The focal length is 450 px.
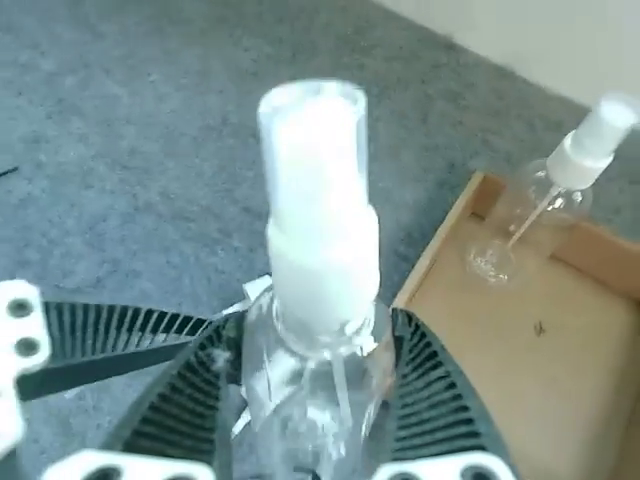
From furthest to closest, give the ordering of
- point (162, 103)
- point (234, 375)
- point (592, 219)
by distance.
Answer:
point (162, 103) > point (592, 219) > point (234, 375)

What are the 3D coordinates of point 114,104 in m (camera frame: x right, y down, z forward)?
(-0.177, -0.111, 0.369)

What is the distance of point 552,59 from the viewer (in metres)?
0.39

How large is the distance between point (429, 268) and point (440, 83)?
196mm

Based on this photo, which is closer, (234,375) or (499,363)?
(234,375)

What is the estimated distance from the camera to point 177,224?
0.32 m

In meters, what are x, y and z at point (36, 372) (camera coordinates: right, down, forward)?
(-0.079, 0.035, 0.121)

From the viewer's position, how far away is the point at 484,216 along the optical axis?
32.5cm

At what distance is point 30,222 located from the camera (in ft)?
1.02

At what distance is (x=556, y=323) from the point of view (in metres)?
0.29

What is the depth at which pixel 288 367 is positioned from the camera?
0.359 ft

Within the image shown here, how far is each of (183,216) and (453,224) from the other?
185 mm

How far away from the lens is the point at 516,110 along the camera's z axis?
0.39m

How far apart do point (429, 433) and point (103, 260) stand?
273 mm

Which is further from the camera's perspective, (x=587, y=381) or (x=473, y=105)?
(x=473, y=105)

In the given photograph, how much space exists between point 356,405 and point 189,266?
0.21 m

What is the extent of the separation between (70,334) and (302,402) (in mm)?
75

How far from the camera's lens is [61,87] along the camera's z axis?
14.81 inches

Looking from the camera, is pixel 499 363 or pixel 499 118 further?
pixel 499 118

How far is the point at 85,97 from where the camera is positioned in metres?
0.37

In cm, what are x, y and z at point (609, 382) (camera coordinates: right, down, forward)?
(16.6, 8.5, 27.0)

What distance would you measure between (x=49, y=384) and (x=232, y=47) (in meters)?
0.36

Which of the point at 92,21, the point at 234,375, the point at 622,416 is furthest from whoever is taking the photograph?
the point at 92,21
